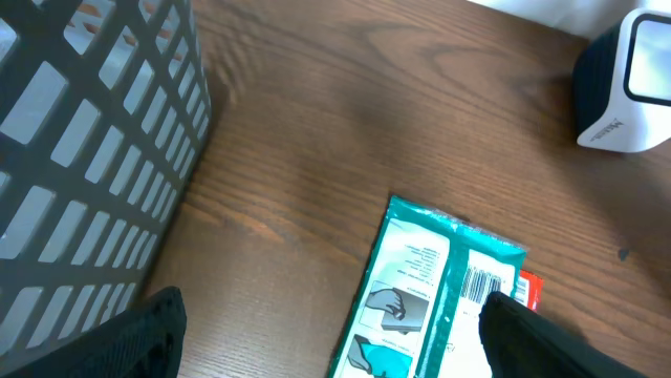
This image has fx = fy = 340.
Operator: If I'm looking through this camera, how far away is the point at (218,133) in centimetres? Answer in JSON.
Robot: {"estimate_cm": 33.3}
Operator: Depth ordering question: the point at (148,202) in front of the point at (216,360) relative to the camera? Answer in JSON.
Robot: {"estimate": true}
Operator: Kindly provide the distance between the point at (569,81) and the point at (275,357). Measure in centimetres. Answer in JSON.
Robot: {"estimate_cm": 44.8}
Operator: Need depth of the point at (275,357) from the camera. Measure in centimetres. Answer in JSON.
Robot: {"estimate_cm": 28.3}
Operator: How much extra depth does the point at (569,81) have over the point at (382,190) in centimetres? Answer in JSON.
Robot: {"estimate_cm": 7.1}
